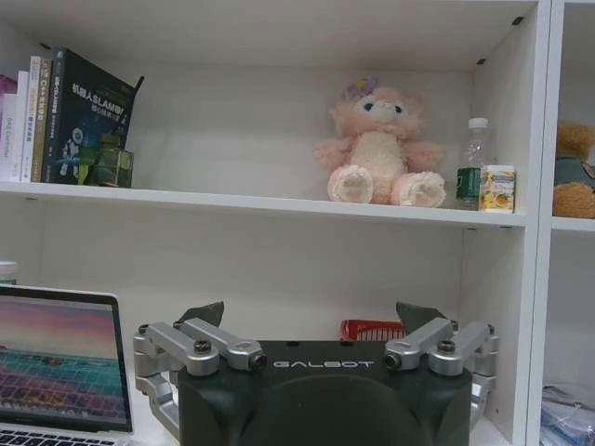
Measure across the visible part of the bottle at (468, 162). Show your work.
Real size: about 3.7 cm
Edges: (460, 162), (482, 164)
Size in the image = sqrt((482 - 460)^2 + (164 - 162)^2) = 22 px
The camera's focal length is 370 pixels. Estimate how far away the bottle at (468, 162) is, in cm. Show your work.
Depth = focal length * real size / size in the image = 370 * 3.7 / 22 = 62.2 cm
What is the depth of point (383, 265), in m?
0.79
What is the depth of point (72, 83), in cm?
68.8
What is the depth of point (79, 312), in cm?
42.7
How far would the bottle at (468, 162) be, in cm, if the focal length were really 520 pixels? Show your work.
Depth = focal length * real size / size in the image = 520 * 3.7 / 22 = 87.5 cm
